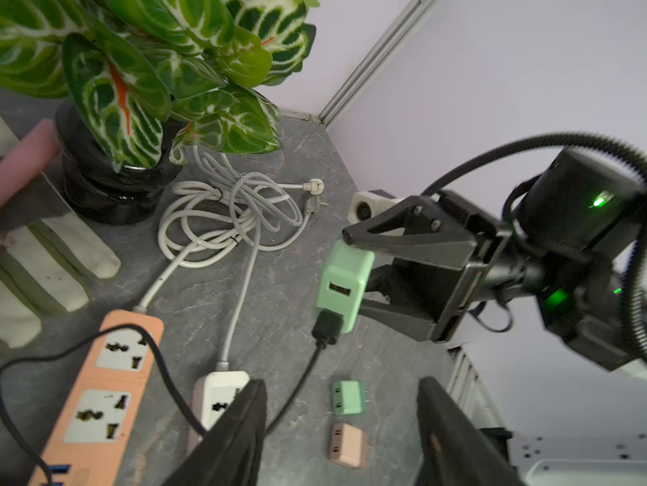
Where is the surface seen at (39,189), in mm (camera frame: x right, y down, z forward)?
(-282, -50, 285)

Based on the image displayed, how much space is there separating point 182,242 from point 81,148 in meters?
0.139

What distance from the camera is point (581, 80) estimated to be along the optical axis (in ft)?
1.580

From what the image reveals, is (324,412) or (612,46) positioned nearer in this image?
(324,412)

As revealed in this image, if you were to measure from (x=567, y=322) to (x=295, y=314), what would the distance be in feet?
1.072

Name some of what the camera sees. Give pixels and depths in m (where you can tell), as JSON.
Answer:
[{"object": "green adapter", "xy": [347, 269], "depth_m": 0.137}, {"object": "black cable", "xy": [302, 379]}]

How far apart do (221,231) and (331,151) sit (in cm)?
43.2

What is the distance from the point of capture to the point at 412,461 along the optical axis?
1.474 ft

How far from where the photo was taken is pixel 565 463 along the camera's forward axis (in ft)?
1.074

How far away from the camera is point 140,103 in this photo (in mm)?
149

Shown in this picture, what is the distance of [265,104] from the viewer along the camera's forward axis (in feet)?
0.648

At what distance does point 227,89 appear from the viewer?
0.183 meters

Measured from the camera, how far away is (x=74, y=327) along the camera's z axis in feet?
0.867

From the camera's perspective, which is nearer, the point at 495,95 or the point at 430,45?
the point at 495,95

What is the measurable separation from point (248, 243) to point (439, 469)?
14.74 inches

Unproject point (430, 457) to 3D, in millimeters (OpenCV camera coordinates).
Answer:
(28, 53, 71)

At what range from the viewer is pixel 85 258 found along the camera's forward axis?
28.1cm

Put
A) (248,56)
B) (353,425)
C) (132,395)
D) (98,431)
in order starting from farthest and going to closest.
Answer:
(353,425) > (132,395) > (98,431) > (248,56)
